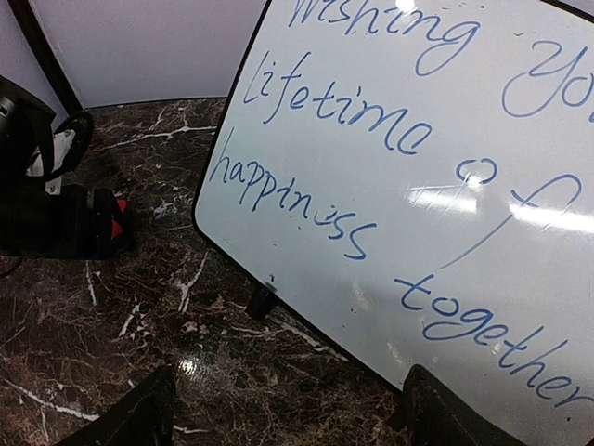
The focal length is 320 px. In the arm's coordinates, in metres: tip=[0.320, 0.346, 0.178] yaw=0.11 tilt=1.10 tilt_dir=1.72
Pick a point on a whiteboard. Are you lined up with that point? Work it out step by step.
Whiteboard: at (399, 176)
Going straight down, the gripper lands at: (309, 413)
Offset right in the picture: about 0.069 m
Offset up in the picture: about 0.130 m
Picture right, in the arm's axes = (cos(yaw), sin(yaw)) = (cos(0.11), sin(0.11)) = (0.994, 0.110)
Picture up, in the arm's axes = (-sin(yaw), cos(yaw)) = (-0.110, 0.994)
Move = offset right * picture right + offset up * picture up = 0.069 * (0.994, 0.110) + 0.130 * (-0.110, 0.994) = (0.054, 0.137) m
Target = tip + move = (0.320, 0.346) + (0.054, 0.137) = (0.374, 0.483) m
Distance to move = sqrt(0.054^2 + 0.137^2) = 0.147 m
Lined up (within 0.02 m)? 0.147 >= 0.02, so no
